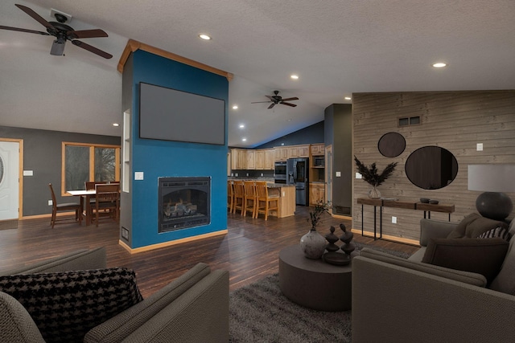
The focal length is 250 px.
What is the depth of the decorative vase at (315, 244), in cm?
235.4
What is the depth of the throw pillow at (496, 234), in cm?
179.0
